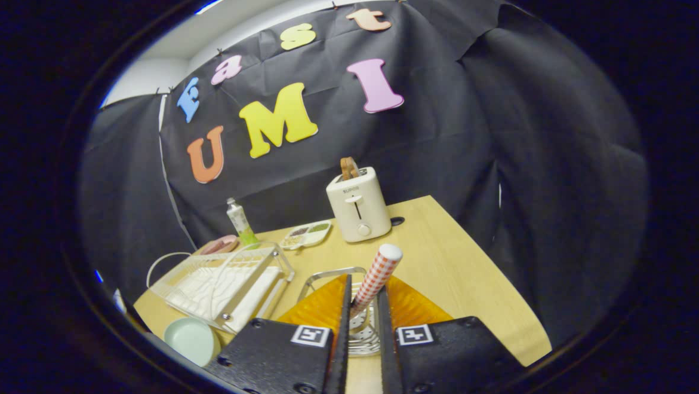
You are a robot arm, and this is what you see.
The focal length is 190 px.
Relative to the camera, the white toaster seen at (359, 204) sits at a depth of 408 mm.
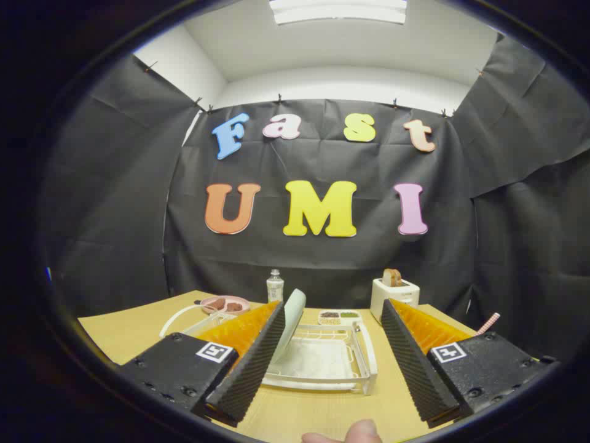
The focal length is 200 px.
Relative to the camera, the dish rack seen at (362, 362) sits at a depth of 285 mm.
